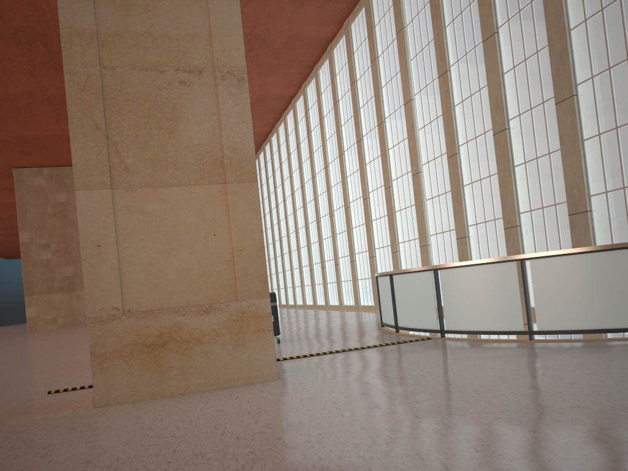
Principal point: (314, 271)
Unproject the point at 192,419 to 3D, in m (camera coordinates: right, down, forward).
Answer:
(-1.59, 1.95, 7.13)

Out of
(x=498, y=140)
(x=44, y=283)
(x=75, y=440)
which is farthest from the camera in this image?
(x=44, y=283)

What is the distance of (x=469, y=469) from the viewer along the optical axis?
429 centimetres

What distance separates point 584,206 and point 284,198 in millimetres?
36925

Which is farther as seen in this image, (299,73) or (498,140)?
(299,73)

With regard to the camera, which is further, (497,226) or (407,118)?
(407,118)

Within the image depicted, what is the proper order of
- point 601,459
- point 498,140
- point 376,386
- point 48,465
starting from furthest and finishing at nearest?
point 498,140, point 376,386, point 48,465, point 601,459

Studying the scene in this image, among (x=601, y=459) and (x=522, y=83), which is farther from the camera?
(x=522, y=83)

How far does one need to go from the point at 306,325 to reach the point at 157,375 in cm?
1371

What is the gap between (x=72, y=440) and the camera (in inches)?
263

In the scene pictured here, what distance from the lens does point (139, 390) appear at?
890 centimetres

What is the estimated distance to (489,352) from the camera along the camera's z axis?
10150mm

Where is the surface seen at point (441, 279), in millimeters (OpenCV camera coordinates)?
(3019, 211, 12876)

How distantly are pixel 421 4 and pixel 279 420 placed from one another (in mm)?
23238

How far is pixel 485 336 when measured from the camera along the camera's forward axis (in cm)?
2207

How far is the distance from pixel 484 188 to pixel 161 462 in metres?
18.6

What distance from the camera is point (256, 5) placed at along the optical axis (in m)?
30.0

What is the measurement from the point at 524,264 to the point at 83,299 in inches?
2204

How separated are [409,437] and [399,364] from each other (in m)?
4.56

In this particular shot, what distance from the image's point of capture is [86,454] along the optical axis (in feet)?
19.5

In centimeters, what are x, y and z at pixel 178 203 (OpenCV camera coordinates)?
(-231, -116, 928)

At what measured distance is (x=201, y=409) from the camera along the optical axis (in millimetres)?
7665

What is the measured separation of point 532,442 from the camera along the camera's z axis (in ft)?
15.7
